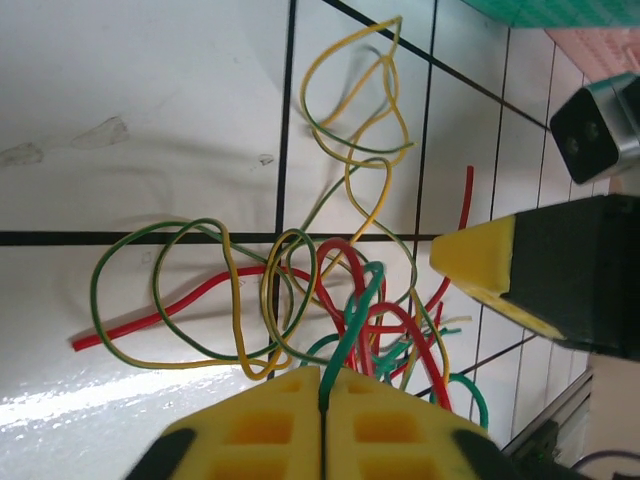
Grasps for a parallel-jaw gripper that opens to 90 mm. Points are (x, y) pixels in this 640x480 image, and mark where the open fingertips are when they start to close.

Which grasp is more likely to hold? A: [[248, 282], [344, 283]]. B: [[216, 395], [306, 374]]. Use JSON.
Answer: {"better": "A", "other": "misses"}

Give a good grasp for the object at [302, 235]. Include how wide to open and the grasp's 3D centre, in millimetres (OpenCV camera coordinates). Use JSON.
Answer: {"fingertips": [[277, 259], [331, 263]], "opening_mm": 30, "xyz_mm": [-5, 8, 161]}

